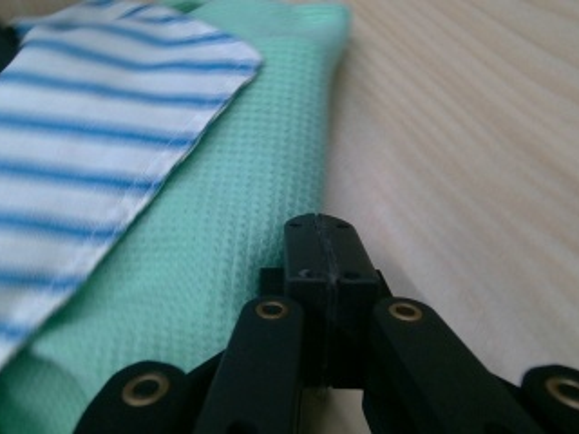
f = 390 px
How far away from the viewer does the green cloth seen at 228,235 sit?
96 mm
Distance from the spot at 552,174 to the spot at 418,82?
56 mm
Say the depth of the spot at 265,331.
63 mm
